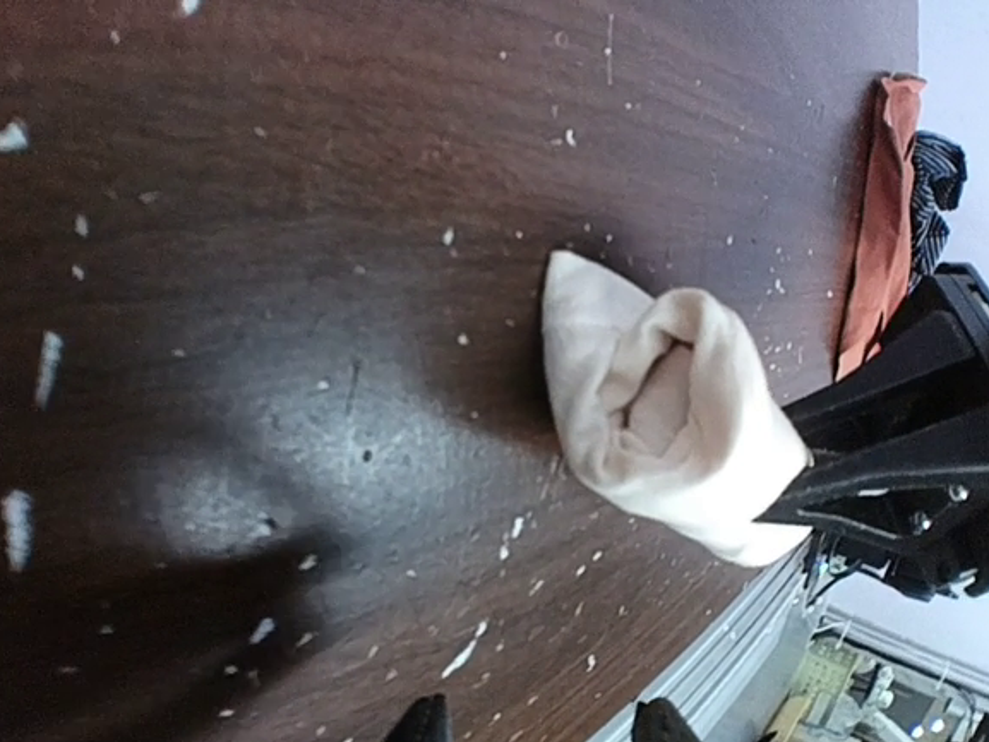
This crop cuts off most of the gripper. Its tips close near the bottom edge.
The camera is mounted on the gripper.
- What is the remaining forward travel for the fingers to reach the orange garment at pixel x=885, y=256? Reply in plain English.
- 295 millimeters ahead.
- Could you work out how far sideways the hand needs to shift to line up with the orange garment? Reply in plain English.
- 231 millimeters right, more or less.
